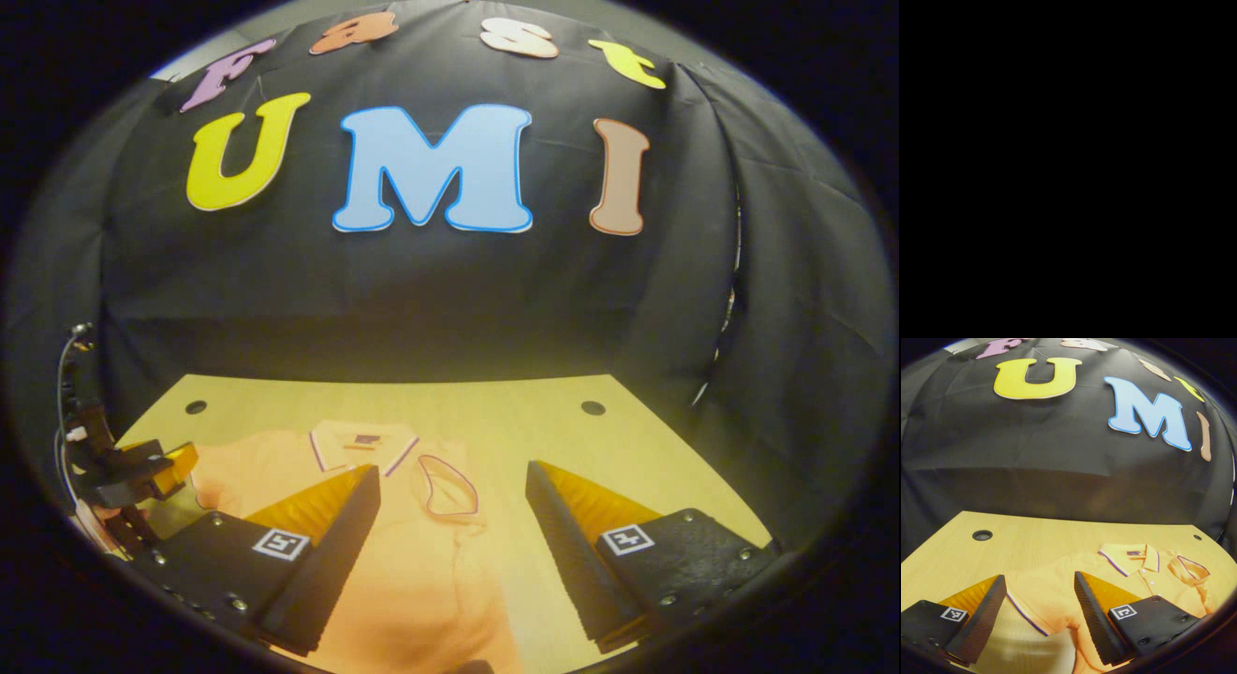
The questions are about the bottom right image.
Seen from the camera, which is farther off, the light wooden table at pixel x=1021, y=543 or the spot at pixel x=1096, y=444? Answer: The spot at pixel x=1096, y=444 is farther.
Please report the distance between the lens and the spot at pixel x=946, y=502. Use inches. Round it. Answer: Approximately 18 inches.
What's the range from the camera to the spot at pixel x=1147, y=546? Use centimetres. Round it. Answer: Estimated at 39 centimetres.
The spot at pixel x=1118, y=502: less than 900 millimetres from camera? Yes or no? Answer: yes
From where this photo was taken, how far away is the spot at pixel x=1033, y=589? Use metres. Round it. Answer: 0.22 metres.
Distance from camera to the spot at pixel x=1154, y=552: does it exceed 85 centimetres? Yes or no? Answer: no
